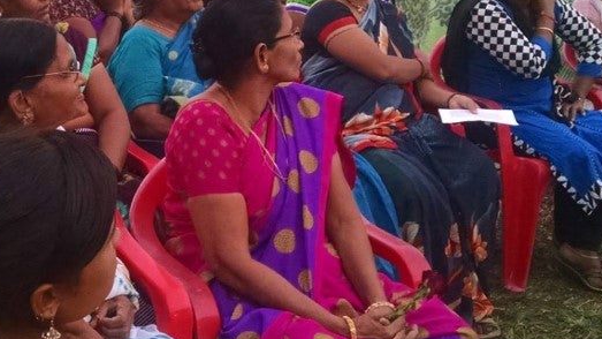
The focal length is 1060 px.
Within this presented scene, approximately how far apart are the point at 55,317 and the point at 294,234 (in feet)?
4.08

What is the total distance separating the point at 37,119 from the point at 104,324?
0.58 m

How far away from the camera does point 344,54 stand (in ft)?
13.5

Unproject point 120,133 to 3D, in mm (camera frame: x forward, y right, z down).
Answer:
(3469, -593, -117)

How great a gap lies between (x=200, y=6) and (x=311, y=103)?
1088mm

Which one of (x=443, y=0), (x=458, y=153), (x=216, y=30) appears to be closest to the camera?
(x=216, y=30)

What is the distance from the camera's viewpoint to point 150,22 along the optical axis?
3.92 metres

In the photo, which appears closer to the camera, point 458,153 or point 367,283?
point 367,283

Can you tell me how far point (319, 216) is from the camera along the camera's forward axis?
294cm

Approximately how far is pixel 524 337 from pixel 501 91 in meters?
0.97

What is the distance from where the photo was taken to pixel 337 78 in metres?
4.15

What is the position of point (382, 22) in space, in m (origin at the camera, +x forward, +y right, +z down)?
(4.24, 0.32, -0.58)

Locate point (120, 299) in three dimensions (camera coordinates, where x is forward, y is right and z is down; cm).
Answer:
(240, -41, 29)

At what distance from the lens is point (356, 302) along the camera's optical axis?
3016 millimetres

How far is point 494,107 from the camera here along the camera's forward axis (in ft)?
14.5

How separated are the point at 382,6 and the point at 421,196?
0.86 metres

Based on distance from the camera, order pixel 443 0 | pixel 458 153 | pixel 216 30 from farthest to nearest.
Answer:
pixel 443 0, pixel 458 153, pixel 216 30

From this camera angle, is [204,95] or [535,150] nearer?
[204,95]

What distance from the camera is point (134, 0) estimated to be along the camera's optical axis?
14.5 feet

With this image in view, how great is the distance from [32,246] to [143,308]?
1.19 metres

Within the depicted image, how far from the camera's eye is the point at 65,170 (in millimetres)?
1623

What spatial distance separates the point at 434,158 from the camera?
4125 millimetres

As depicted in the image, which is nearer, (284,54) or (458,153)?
(284,54)
